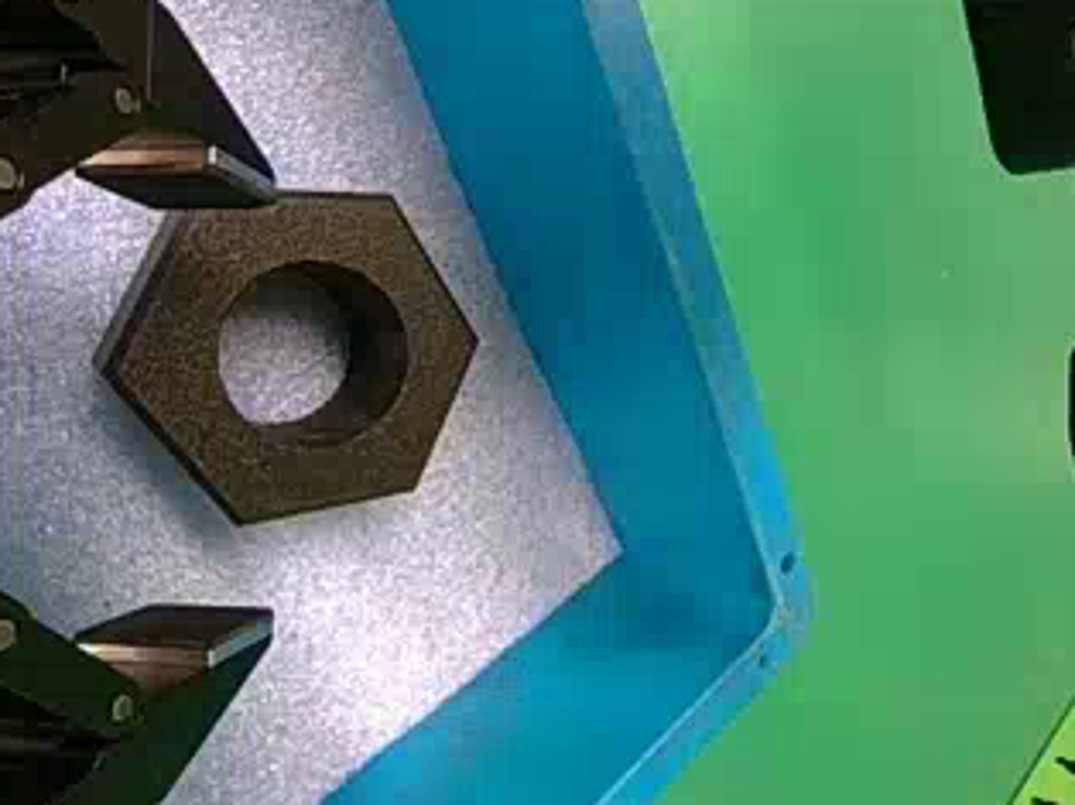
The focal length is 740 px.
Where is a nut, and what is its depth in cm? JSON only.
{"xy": [433, 340], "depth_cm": 22.5}
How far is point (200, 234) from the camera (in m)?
0.18
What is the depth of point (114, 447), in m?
0.21
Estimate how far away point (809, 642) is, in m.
0.45
